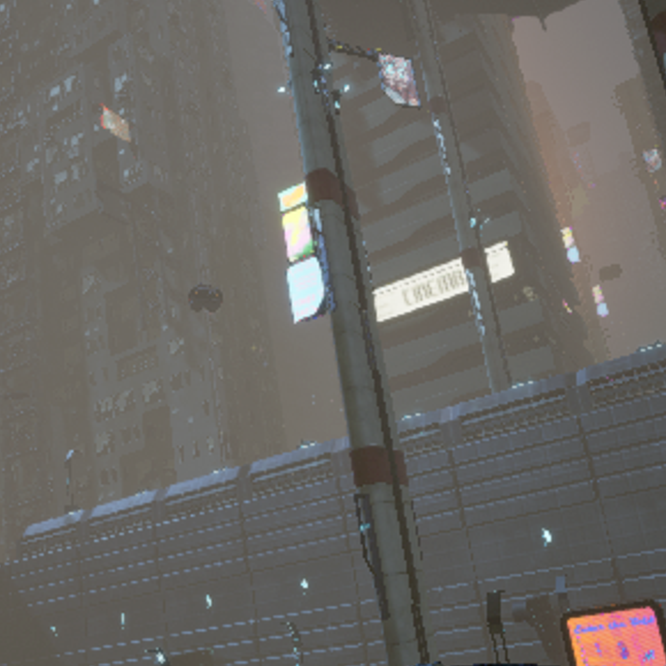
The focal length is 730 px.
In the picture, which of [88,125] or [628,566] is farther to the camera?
[88,125]

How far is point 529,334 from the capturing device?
45619mm

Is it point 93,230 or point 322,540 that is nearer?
point 322,540

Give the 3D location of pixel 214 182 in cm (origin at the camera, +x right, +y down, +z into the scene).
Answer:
(-1094, -1378, 7277)

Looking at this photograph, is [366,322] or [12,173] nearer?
[366,322]

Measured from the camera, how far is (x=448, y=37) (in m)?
52.2

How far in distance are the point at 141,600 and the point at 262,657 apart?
341 inches

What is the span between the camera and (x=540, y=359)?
43451mm

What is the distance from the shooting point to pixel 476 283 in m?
37.1

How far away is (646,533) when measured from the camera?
27890 millimetres

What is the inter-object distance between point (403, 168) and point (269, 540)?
94.6ft

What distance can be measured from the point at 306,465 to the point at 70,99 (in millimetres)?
49563

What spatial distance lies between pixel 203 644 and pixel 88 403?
34.0 meters

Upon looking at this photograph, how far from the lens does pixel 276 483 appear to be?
37713 mm

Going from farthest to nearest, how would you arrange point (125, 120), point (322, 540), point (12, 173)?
point (12, 173), point (125, 120), point (322, 540)

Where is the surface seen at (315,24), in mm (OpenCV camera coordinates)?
(-472, -10426, 26751)

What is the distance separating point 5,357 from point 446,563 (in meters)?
52.4

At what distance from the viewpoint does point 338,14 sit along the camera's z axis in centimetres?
4858

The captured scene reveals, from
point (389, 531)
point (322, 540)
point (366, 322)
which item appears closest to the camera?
point (389, 531)

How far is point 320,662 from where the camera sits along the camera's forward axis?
33.6m

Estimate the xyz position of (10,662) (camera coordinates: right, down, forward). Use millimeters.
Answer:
(-19734, 20451, 44599)

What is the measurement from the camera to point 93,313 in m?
68.7

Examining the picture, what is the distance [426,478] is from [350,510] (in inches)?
167
